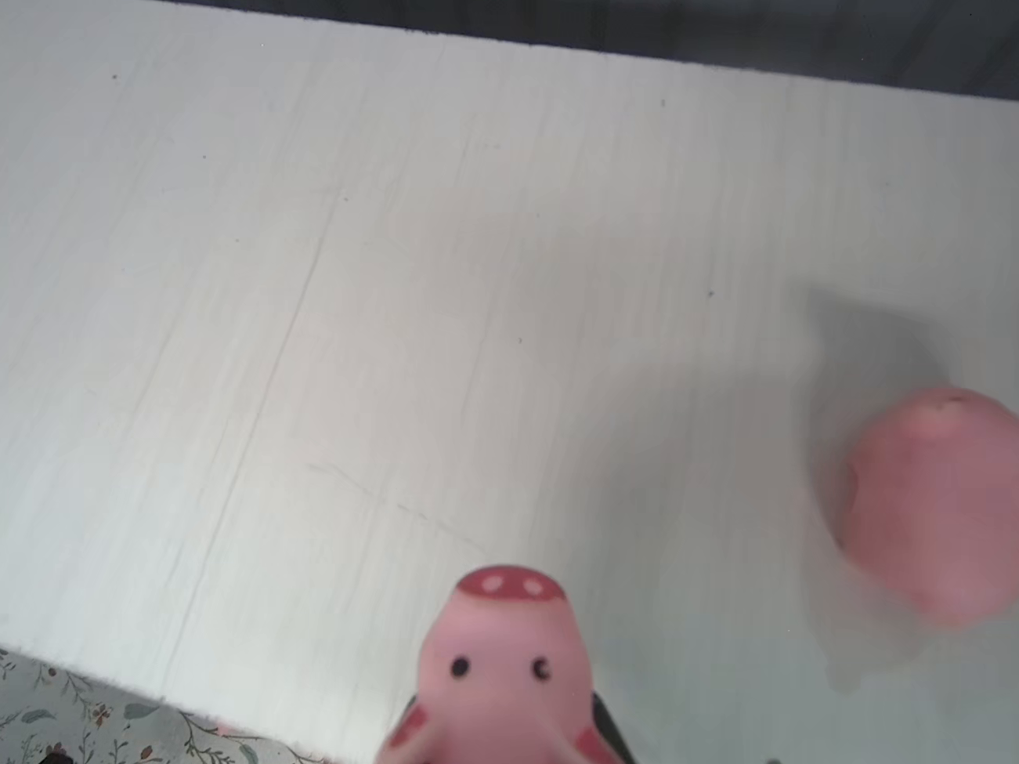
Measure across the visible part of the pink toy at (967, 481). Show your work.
Physical size ≈ 3.9 cm
Opposite edges: (891, 589), (1015, 415)
Size in pixels = √((1015 − 891)² + (589 − 415)²) = 214 px
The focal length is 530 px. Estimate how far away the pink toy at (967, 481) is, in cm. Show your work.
Distance = focal length × physical size / size in pixels = 530 × 3.9 / 214 = 9.7 cm
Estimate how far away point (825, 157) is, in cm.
15.0
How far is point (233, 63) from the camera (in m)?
0.18
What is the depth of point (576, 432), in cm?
13.3
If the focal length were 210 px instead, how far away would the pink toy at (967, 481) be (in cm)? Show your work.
Distance = focal length × physical size / size in pixels = 210 × 3.9 / 214 = 3.8 cm
